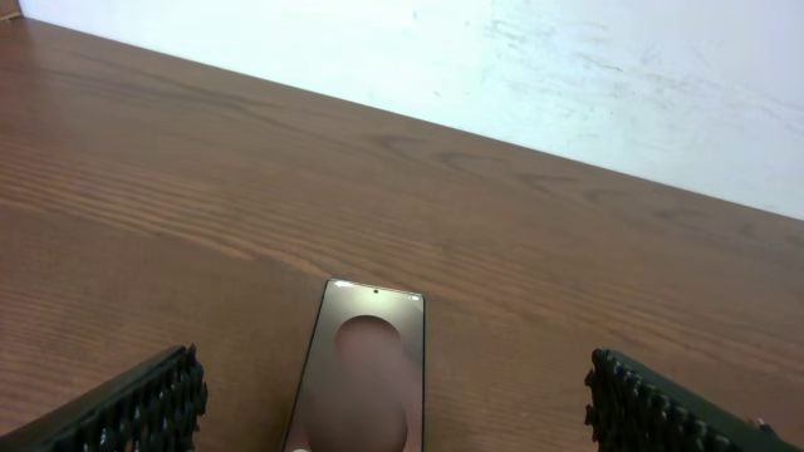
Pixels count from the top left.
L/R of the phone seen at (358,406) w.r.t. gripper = Left
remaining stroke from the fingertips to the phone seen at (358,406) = 104 mm
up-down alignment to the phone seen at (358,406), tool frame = 136 mm down
